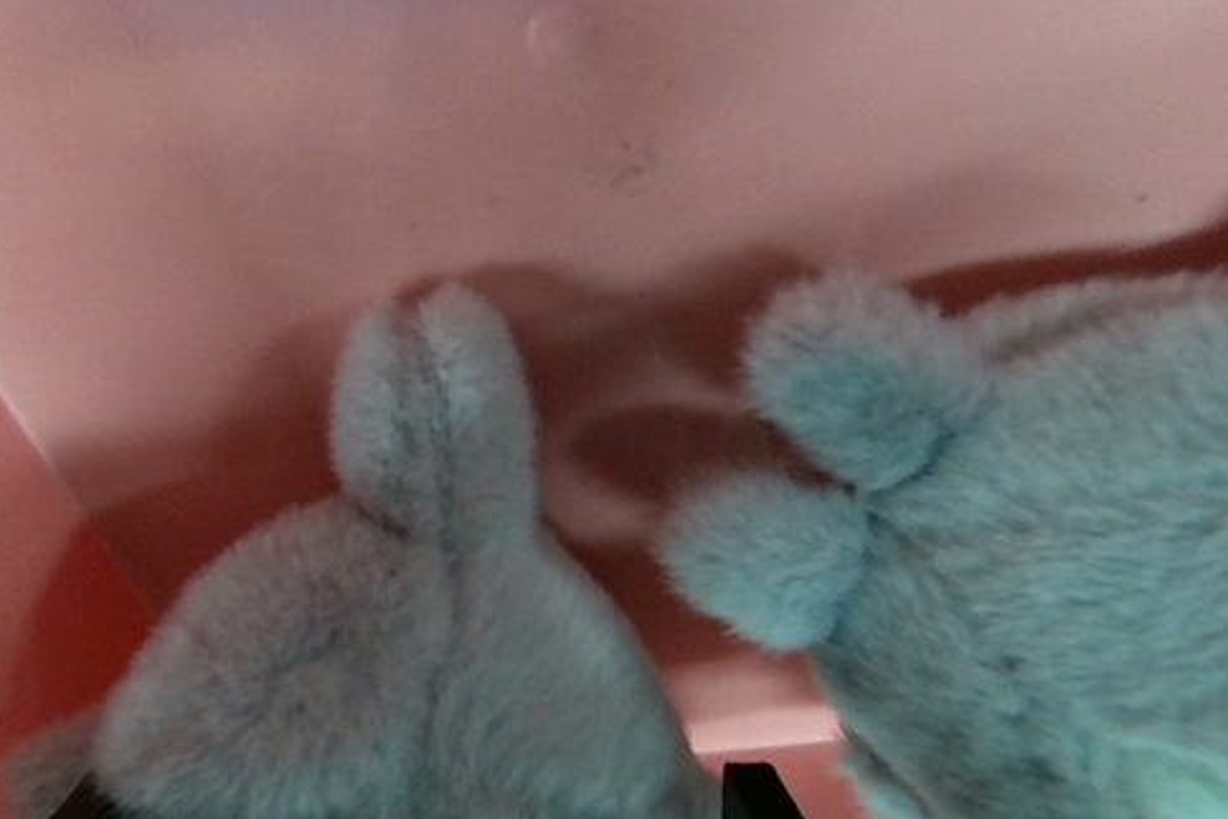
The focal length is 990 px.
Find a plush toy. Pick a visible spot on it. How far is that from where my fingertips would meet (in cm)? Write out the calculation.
Where the fingertips would meet: pixel (433, 782), depth ≈ 16.4 cm
Plush toy: pixel (394, 761), depth ≈ 12.6 cm
Ahead = object depth - fingertip depth = 12.6 - 16.4 = -3.8 cm
Right of the fingertips ≈ -0.2 cm
Down from the fingertips ≈ -1.7 cm
Straight-line distance = sqrt(ahead^2 + right^2 + down^2) = sqrt((-3.8)^2 + (-0.2)^2 + (-1.7)^2) = 4.2 cm
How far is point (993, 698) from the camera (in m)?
0.106
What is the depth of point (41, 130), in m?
0.137
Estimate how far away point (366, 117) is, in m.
0.131
